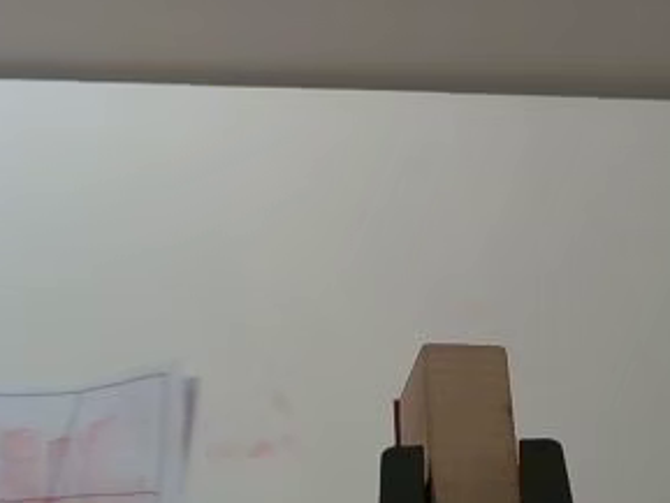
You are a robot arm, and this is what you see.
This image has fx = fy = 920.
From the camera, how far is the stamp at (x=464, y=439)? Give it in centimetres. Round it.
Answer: 17 cm.
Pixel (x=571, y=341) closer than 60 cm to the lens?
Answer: Yep.
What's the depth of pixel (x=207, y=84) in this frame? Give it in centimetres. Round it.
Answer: 43 cm.
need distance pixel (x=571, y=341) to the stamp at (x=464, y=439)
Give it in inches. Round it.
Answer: 5 in.
